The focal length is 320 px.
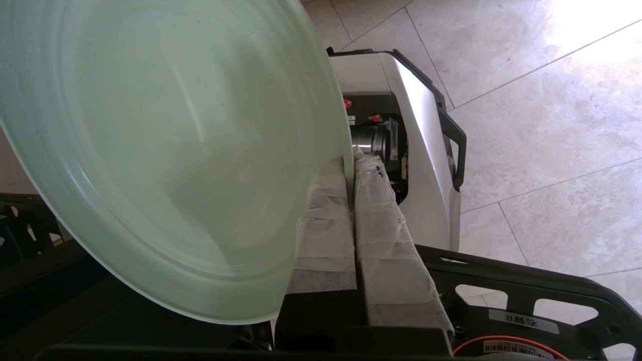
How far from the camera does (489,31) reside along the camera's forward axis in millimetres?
855

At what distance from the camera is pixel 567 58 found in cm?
81.4

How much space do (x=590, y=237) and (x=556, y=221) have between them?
103mm

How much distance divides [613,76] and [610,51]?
0.06 metres

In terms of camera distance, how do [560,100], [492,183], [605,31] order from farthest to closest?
[492,183]
[560,100]
[605,31]

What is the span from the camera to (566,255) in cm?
101.1

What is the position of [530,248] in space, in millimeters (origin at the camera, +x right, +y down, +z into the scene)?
(675, 215, 1046)

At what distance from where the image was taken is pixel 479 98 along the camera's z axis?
0.93 metres

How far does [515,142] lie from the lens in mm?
938

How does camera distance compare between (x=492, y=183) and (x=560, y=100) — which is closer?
(x=560, y=100)

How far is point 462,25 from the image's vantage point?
0.87 meters

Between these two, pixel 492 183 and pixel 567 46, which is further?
pixel 492 183

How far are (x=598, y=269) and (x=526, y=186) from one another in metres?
0.35

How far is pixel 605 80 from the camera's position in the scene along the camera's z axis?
0.80 m

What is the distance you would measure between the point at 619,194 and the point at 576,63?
1.278 ft

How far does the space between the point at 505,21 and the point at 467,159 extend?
38.9 centimetres

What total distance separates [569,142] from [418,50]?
0.49 metres

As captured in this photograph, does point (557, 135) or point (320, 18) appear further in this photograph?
point (320, 18)

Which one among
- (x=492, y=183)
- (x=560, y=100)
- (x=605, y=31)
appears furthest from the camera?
(x=492, y=183)

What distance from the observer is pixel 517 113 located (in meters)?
0.91

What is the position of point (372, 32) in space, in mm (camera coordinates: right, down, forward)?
(151, -451, 972)

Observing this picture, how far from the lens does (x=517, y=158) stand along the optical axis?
0.95 m

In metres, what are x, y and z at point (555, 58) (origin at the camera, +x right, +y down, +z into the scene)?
(0.597, -0.318, 0.822)
